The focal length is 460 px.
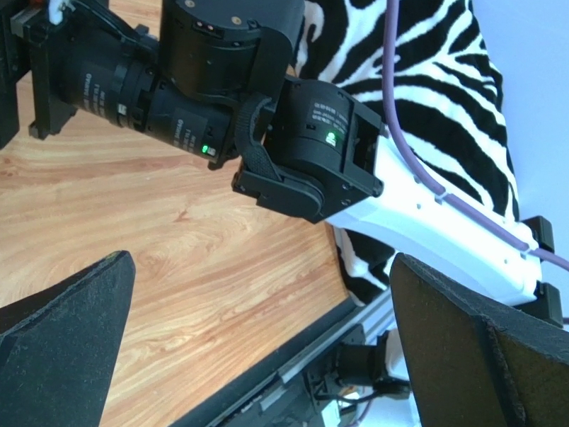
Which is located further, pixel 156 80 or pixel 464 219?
pixel 464 219

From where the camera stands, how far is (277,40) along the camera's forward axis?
214 millimetres

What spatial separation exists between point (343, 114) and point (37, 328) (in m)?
0.235

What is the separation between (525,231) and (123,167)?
0.369 m

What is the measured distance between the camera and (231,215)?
23.13 inches

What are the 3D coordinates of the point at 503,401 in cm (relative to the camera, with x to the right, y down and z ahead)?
(3.8, 3.3, 8.3)

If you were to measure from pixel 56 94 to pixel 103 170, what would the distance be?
0.181 meters

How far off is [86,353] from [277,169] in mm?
175

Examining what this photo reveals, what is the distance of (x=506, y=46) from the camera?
32.27 inches

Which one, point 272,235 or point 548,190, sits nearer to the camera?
point 272,235

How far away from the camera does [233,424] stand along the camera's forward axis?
21.16 inches

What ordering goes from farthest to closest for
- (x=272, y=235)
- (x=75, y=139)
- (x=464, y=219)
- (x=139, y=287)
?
(x=272, y=235), (x=139, y=287), (x=75, y=139), (x=464, y=219)

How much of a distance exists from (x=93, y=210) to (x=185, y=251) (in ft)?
0.401

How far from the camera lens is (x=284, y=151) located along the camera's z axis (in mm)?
267

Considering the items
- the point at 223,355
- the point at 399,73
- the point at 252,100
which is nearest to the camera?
the point at 252,100

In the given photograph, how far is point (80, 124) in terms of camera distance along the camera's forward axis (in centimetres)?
42.4

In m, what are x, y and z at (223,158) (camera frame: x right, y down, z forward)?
(-0.038, -0.034, 0.281)

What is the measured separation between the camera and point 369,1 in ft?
2.326

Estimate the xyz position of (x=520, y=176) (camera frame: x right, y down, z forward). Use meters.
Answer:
(0.424, -0.067, 0.843)

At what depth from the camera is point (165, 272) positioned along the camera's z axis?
0.487 m

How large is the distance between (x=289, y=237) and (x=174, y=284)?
23.8cm

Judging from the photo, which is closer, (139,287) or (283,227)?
(139,287)

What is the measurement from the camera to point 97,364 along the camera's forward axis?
11.5 cm
